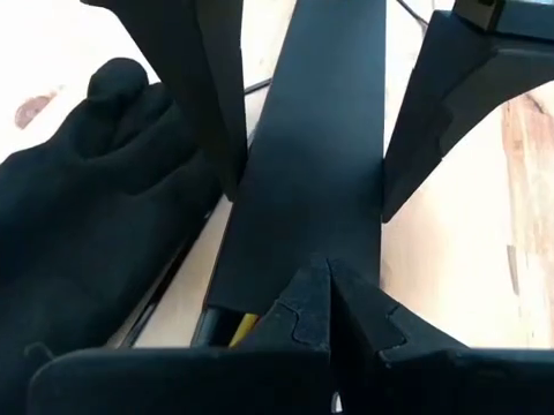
### Answer this for the image: pixel (96,306) closer to the camera than pixel (526,200)?
yes

### From where the camera stands, is pixel (423,202) or the bar at (309,173) closer?
The bar at (309,173), by the look of it.

### How far is the bar at (309,173) away from pixel (423,202)? Measure in inches.
My estimate is 4 in.

### camera to pixel (307,157) distance pls
Measure in inches.
Its depth is about 5 in.

### How much distance separates the camera from pixel (29,376)? Measure in inches.
Looks like 5 in.

### Which is nearest the camera out of pixel (162,329) and pixel (405,248)?
It looks like pixel (162,329) is nearer.

